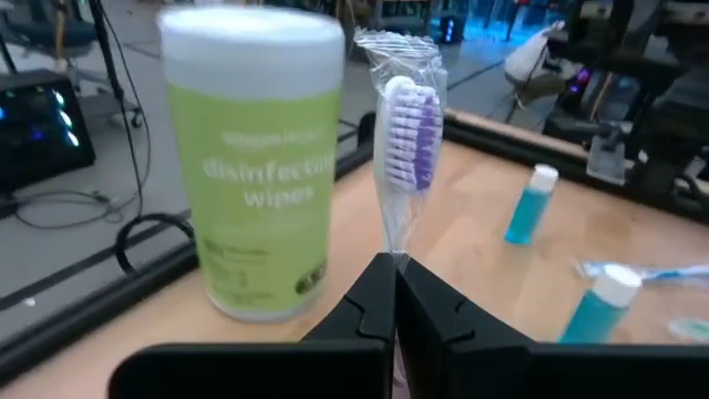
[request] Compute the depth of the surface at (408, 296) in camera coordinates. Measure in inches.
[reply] 3.2 in
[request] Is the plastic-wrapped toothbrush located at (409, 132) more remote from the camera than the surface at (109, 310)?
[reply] no
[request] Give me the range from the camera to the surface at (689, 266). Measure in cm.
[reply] 40.0 cm
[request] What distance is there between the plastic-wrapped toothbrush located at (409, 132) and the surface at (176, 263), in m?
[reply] 0.280 m
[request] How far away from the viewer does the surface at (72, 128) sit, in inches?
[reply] 78.4 in
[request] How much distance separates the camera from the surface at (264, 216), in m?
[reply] 0.229 m
